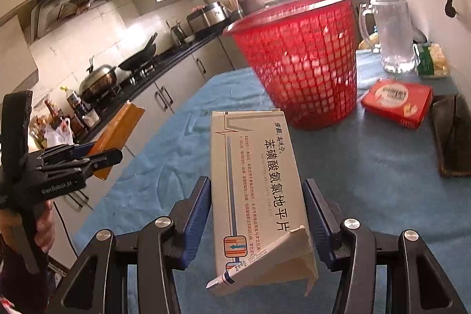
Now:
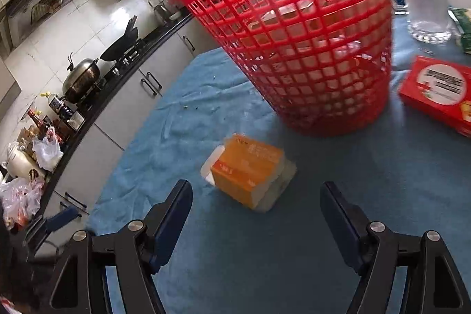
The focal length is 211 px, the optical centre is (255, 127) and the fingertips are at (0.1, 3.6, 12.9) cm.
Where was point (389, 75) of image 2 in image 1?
[354, 90]
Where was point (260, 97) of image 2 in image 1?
[269, 105]
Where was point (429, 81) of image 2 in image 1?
[383, 93]
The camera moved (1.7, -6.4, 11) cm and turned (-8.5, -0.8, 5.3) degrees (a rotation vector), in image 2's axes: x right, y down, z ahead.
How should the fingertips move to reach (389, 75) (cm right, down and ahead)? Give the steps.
Same point in image 1: (354, 90)
Lens distortion: too large to triangulate
Depth ~ 17.0 cm
Right of the camera ~ 13.0 cm
Down from the camera ~ -5.0 cm
From the fingertips = (right, down, depth) - fingertips = (13.0, -5.0, 17.0) - (0.1, 3.6, 12.9) = (12.9, -8.6, 4.1) cm
Is that point where the fingertips would close? no
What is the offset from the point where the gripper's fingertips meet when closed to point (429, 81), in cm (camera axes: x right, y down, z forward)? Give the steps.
Same point in image 1: (383, 93)
Lens distortion: too large to triangulate
Depth ~ 15.8 cm
Right of the camera ~ 17.9 cm
Down from the camera ~ -4.7 cm
From the fingertips = (right, down, depth) - fingertips = (17.9, -4.7, 15.8) - (0.1, 3.6, 12.9) = (17.8, -8.3, 2.9) cm
Is that point where the fingertips would close? no
